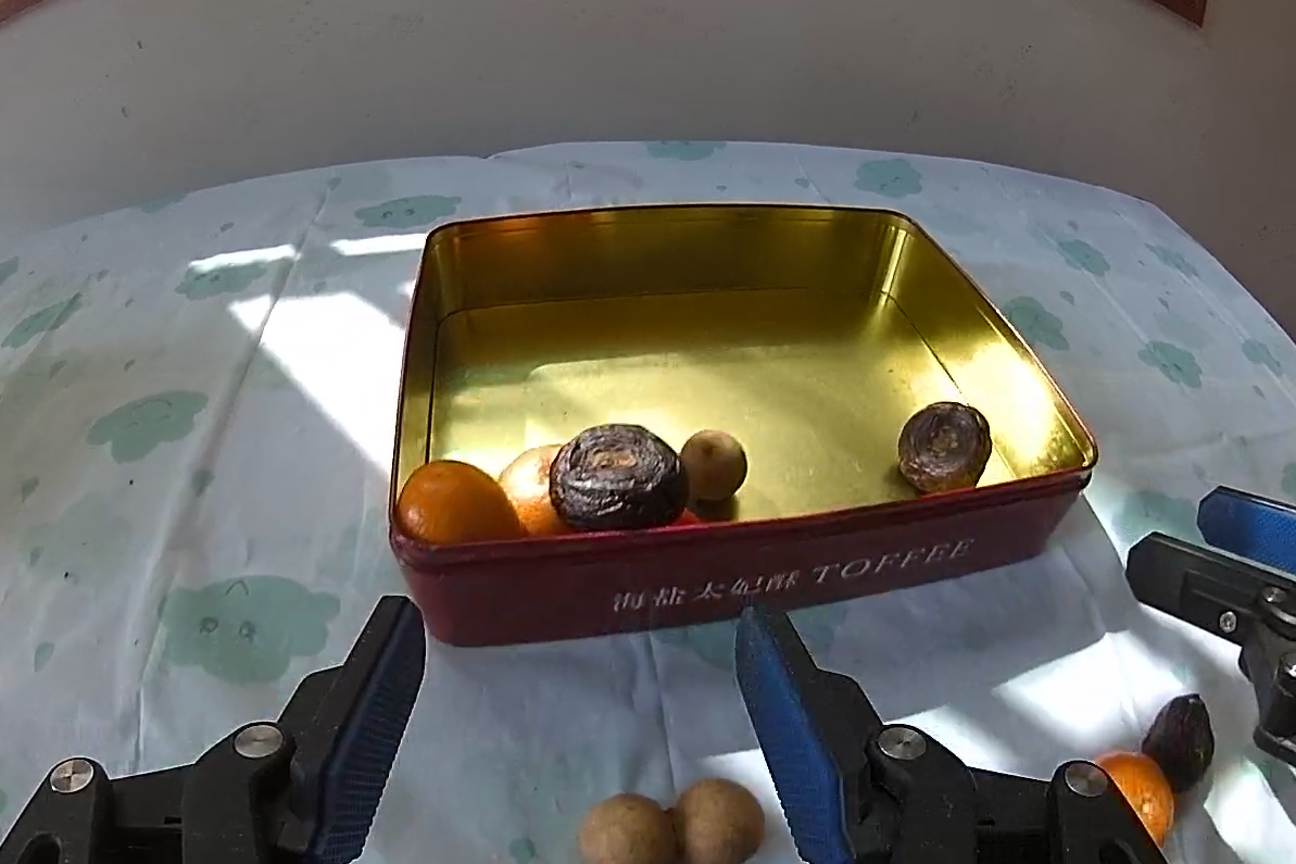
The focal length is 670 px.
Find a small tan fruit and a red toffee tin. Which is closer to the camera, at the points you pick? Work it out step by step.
Small tan fruit: pixel (716, 464), depth ≈ 22.4 cm
Red toffee tin: pixel (738, 587), depth ≈ 18.8 cm
Compare the depths: 18.8 < 22.4
Answer: red toffee tin
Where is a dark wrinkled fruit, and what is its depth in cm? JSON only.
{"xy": [618, 475], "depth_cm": 17.4}
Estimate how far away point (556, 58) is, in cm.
52.0
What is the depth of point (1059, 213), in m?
0.425
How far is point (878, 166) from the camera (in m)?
0.445
